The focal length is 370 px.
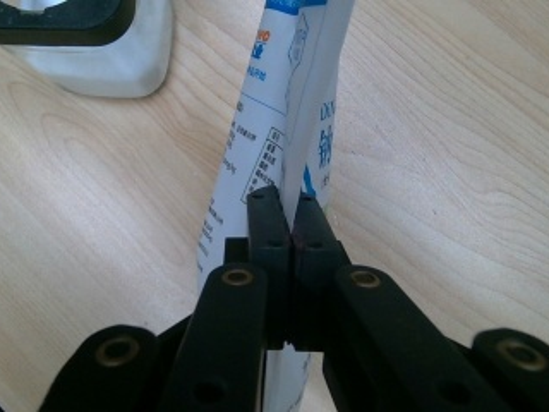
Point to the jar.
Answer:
(98,52)

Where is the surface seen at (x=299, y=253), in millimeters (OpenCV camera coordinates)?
(5, 10, 79)

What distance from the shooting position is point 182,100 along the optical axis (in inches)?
8.65

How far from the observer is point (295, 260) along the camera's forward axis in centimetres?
8.1

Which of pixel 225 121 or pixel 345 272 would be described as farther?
pixel 225 121

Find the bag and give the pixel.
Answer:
[289,95]

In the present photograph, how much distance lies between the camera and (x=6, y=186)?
213mm

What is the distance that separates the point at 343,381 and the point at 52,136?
22.0cm

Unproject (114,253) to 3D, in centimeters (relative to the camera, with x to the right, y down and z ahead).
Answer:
(-9.4, 2.8, 21.2)

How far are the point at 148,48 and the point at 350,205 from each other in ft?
0.458

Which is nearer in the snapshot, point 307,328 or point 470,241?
point 307,328

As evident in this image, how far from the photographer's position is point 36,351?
8.16 inches

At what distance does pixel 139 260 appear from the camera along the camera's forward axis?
0.697 feet

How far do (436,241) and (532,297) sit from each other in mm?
62

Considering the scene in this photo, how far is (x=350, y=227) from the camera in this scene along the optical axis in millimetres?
219

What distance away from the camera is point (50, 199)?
213 millimetres

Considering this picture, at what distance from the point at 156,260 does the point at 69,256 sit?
52mm

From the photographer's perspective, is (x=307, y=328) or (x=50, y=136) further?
(x=50, y=136)

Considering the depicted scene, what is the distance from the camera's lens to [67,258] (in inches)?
8.31
